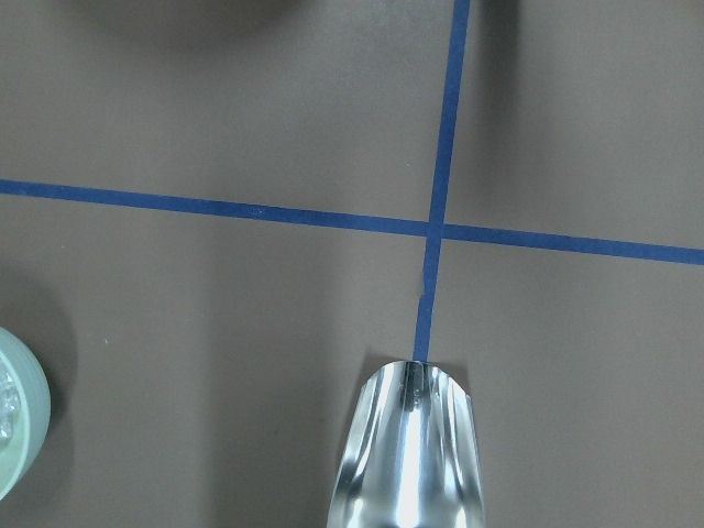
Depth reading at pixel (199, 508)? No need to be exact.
~36 centimetres.
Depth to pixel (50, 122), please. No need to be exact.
~36 centimetres.
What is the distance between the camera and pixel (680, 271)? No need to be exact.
~33 centimetres.
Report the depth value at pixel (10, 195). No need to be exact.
~36 centimetres.
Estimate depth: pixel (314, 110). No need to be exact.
~34 centimetres.
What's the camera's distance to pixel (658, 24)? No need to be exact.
~32 centimetres.
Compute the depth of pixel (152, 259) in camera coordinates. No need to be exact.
~36 centimetres.
